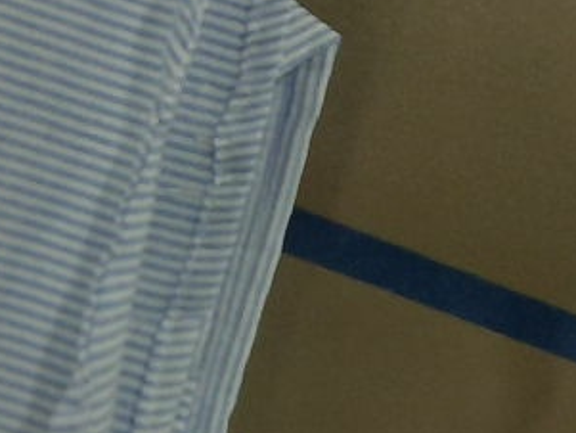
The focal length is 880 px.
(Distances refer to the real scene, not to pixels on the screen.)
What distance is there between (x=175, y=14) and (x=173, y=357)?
0.215 ft

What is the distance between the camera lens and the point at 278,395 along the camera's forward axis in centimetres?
18.7

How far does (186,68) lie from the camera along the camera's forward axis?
0.554 ft

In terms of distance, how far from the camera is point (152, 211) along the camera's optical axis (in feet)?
0.56

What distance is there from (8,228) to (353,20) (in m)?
0.08

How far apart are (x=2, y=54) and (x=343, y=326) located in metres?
0.09

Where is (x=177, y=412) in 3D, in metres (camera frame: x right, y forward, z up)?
(-0.021, 0.176, -0.038)

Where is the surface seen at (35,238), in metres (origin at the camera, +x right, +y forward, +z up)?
(-0.047, 0.168, -0.004)

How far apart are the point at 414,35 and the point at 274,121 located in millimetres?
35

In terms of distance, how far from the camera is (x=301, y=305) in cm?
18.6

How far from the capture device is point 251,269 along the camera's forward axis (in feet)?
0.59

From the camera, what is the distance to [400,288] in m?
0.19

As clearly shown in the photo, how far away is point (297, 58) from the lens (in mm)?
175

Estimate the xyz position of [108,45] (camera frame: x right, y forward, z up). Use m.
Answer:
(-0.034, 0.168, 0.033)

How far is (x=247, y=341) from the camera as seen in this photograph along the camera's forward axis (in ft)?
0.60

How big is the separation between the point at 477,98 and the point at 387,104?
0.02 metres

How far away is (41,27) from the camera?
0.542ft
